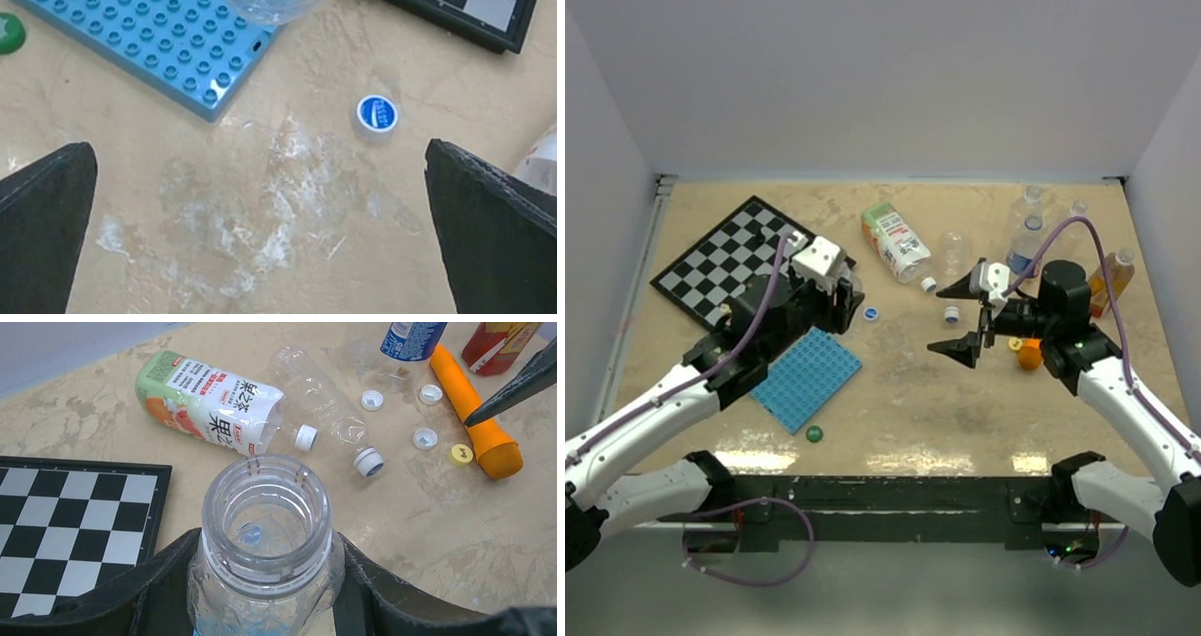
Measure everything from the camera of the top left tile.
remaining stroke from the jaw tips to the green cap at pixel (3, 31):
19.9 cm
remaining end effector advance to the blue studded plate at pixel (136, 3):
22.5 cm
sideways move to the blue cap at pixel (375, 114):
7.8 cm to the right
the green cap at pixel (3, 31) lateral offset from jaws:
17.8 cm to the left
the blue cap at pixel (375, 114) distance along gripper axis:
15.7 cm
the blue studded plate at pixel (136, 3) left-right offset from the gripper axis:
9.0 cm to the left
